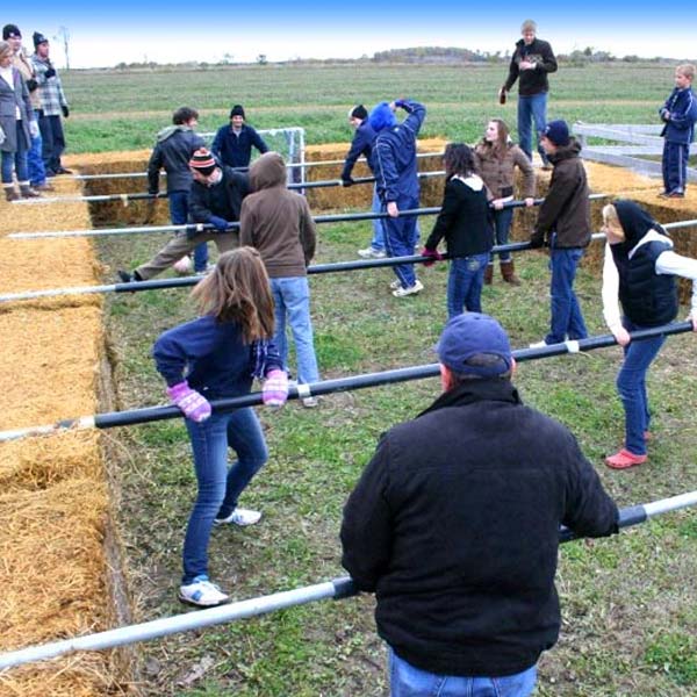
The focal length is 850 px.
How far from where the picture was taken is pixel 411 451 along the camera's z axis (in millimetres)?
2197

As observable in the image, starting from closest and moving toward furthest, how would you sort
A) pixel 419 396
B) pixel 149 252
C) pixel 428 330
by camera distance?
pixel 419 396 → pixel 428 330 → pixel 149 252

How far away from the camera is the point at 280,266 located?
6.25m

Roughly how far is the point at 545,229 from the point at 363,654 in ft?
14.8

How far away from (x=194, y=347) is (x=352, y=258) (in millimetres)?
7787

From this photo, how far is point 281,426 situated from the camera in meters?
6.30

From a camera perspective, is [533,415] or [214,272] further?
[214,272]

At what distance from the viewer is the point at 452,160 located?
723 cm

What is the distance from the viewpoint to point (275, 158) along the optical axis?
6.27m

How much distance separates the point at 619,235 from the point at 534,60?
23.1 feet

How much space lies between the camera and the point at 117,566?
3.76 meters

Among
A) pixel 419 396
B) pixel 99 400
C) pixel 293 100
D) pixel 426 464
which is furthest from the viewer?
pixel 293 100

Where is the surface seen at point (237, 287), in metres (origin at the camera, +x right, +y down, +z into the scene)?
(-0.49, -0.27, 3.76)

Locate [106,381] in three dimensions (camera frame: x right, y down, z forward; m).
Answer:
(-1.61, 0.22, 5.64)

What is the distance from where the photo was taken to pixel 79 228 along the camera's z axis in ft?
30.1

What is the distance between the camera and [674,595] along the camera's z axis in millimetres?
4359

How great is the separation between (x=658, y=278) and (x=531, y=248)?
2.30 m

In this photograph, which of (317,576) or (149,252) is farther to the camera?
(149,252)

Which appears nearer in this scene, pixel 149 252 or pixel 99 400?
pixel 99 400

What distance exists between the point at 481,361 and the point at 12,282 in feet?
17.5

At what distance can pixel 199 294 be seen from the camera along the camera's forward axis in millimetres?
3826

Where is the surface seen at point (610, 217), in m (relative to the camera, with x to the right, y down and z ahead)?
(1.59, -0.79, 5.14)

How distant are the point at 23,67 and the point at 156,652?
9417 millimetres
